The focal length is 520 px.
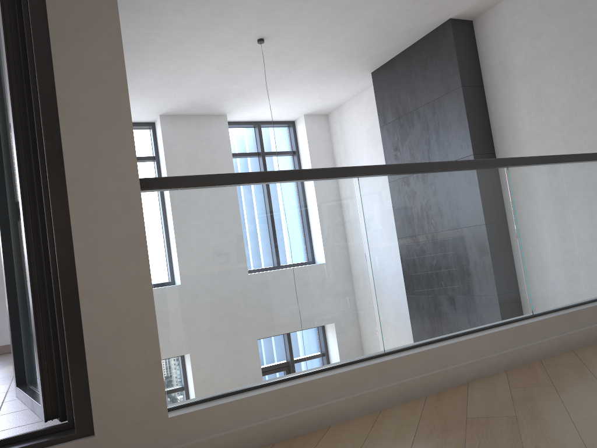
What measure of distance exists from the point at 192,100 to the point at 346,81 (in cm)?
208

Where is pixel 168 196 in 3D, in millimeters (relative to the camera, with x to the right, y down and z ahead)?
(-520, -111, 2072)

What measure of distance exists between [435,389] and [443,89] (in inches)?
160

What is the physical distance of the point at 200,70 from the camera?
19.4 feet

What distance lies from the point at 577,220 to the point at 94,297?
2.76 metres

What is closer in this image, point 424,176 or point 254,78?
point 424,176

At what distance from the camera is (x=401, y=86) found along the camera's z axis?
6.28 m

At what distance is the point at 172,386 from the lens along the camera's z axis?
199 cm

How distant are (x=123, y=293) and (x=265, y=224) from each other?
0.66 m

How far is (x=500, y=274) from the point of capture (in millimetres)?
2801

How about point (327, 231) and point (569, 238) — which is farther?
point (569, 238)

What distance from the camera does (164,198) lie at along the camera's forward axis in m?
2.06

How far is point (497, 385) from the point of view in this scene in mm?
2374

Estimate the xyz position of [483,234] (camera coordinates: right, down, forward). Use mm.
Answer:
(997, 55, 2783)

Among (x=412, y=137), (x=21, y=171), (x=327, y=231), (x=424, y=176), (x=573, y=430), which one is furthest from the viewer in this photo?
(x=412, y=137)

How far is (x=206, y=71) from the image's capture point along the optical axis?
5.97 meters

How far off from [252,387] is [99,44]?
146cm

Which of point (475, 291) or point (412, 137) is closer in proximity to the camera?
point (475, 291)

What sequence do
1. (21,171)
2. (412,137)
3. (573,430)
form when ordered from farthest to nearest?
(412,137)
(21,171)
(573,430)

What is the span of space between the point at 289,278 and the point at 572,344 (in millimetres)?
1687

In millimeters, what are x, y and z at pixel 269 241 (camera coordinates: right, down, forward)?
(-127, 74, 2235)

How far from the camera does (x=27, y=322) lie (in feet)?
7.67

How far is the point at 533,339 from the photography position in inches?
107
